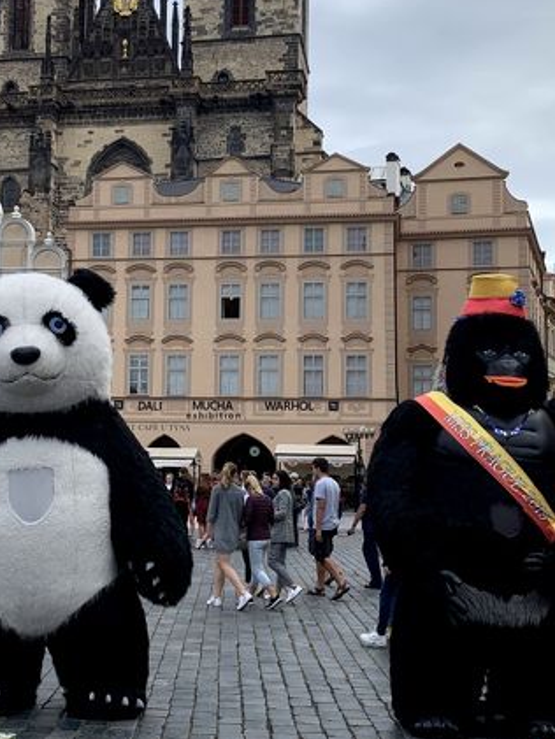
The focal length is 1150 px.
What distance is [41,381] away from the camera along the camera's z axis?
6.03m

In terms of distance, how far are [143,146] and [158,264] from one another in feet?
43.3

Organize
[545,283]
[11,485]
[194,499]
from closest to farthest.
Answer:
[11,485], [194,499], [545,283]

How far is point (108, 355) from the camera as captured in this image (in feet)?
21.0

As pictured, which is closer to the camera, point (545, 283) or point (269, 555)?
point (269, 555)

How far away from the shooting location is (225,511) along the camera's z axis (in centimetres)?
1299

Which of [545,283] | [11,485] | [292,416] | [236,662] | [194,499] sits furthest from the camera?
[545,283]

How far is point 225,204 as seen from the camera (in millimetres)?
39638

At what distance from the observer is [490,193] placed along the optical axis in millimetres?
39937

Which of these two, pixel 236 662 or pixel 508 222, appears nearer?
pixel 236 662

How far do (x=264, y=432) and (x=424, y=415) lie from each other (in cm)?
3283

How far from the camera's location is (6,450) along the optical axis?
6.03 metres

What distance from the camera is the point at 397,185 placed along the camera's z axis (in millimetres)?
61788

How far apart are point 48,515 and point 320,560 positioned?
812 cm

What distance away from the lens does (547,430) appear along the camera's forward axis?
598cm

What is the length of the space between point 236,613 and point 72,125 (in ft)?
140

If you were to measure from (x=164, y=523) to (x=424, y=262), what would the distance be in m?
34.8

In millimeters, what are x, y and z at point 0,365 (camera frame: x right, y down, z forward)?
(-1455, -19, 5951)

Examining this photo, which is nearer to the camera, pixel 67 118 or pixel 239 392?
pixel 239 392

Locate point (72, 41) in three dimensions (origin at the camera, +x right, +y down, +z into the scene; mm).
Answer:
(-9804, -15755, 54143)

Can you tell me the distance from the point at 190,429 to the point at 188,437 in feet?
1.02

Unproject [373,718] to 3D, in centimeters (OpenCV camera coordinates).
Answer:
(54, 200, 668)

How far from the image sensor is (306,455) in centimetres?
3759
